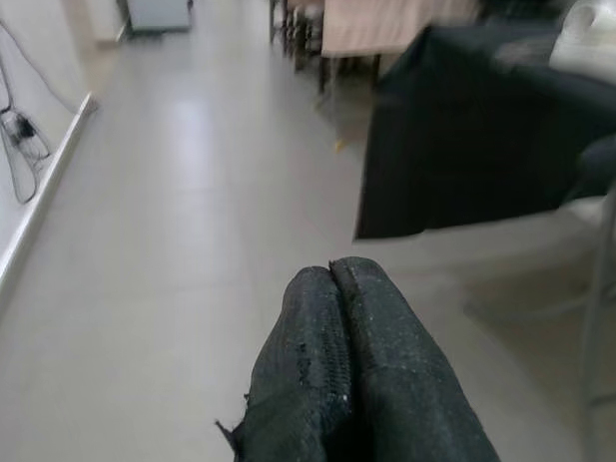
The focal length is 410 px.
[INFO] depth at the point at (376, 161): 36 inches.
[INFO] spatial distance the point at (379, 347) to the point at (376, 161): 35 inches.
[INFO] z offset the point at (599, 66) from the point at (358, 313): 18 inches.
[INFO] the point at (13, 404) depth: 33 inches.
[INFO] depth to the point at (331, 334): 3 inches.
